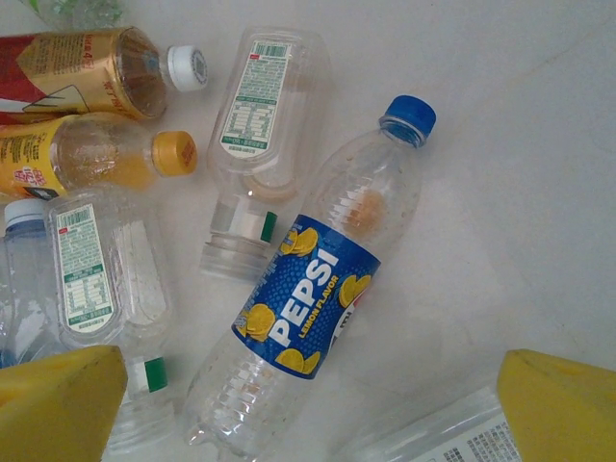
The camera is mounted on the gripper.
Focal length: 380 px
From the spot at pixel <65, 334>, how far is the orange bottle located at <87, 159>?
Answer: Approximately 11.0 centimeters
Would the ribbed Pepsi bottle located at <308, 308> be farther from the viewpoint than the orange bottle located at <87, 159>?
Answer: No
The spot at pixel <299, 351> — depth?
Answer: Approximately 19.5 centimeters
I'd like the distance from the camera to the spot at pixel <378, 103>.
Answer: Approximately 27.2 centimeters
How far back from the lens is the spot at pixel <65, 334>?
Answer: Approximately 22.3 centimeters
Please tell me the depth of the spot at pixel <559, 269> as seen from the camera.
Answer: Approximately 22.8 centimeters
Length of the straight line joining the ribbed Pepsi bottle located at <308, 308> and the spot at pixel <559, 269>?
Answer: Approximately 15.8 centimeters
